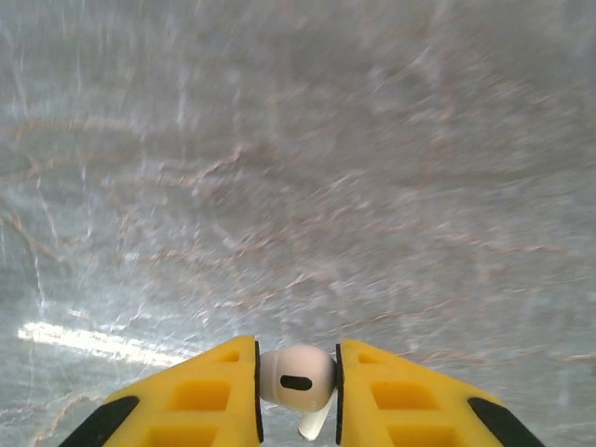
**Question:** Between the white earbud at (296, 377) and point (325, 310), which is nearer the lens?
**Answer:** the white earbud at (296, 377)

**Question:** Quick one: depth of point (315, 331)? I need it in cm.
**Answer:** ~16.1 cm

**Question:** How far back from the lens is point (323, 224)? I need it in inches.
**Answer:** ~6.1 in

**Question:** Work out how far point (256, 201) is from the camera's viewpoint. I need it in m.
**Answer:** ~0.149 m

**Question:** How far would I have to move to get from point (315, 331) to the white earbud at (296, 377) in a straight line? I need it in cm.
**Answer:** ~7.9 cm

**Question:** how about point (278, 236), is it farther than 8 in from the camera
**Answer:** no

